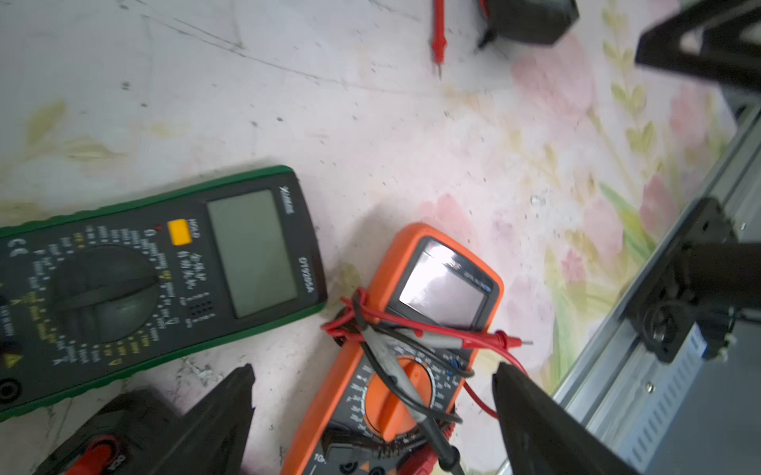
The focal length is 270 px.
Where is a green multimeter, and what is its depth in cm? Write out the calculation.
Location: (133, 284)
Endpoints: (129, 202), (165, 361)
Span in pixels = √((165 - 129)² + (361 - 202)²) = 163 px
Actual span ≈ 7.7 cm
Depth = focal length · actual span / span in pixels = 270 · 7.7 / 163 = 12.8 cm
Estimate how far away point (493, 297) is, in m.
0.174
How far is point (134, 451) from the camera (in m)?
0.125
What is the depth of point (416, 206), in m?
0.210
